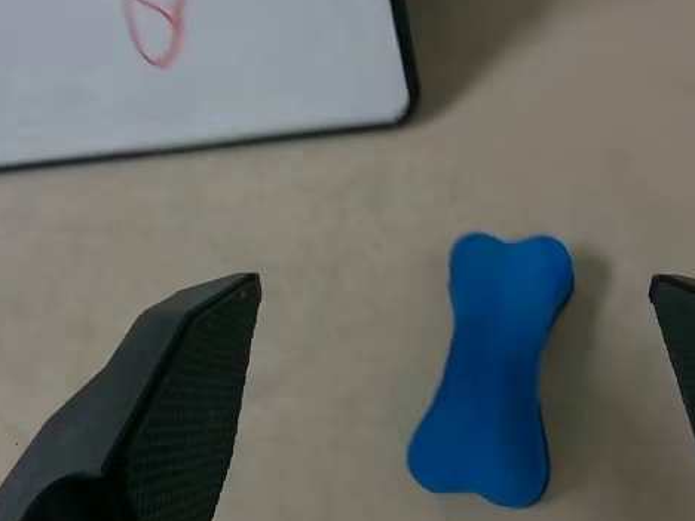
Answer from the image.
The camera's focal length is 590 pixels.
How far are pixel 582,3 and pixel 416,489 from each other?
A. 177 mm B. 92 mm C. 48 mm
A

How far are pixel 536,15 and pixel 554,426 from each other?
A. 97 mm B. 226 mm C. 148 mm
C

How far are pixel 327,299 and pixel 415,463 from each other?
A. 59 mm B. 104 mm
A

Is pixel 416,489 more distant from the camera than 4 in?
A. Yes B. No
A

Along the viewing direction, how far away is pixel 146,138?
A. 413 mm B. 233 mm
B

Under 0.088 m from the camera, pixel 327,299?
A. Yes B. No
B

